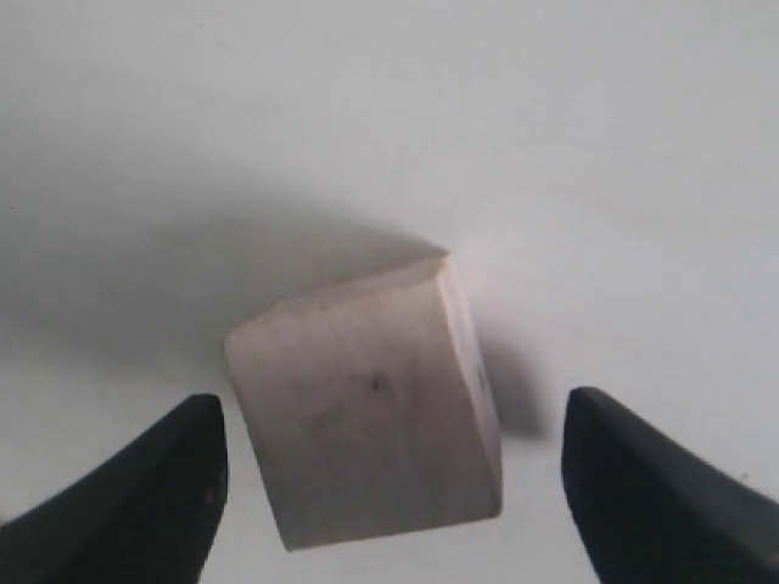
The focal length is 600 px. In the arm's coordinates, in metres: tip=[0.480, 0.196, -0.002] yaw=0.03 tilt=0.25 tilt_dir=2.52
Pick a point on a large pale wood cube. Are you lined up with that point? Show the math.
Large pale wood cube: at (358, 377)
Going straight down, the gripper lands at: (395, 437)
Offset right in the image ~ -0.003 m
Offset up in the image ~ 0.019 m
Image right, in the arm's axes = (cos(yaw), sin(yaw)) = (cos(0.03), sin(0.03)) = (1.000, 0.030)
Image up, in the arm's axes = (-sin(yaw), cos(yaw)) = (-0.030, 1.000)
Move = offset right * image right + offset up * image up = -0.003 * (1.000, 0.030) + 0.019 * (-0.030, 1.000) = (-0.004, 0.019) m
Target = tip + move = (0.480, 0.196) + (-0.004, 0.019) = (0.476, 0.215) m
Distance to move = sqrt((-0.004)**2 + 0.019**2) = 0.019 m
Lined up (within 0.02 m)? 0.019 < 0.02, so yes
